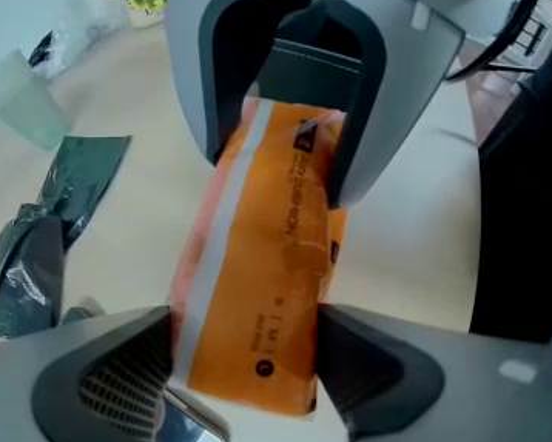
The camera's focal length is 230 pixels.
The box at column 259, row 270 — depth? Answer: around 3.9 inches
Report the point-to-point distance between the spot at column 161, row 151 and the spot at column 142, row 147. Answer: around 1.1 inches
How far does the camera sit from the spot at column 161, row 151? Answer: around 9.1 inches
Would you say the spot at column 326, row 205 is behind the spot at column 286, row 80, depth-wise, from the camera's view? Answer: nope
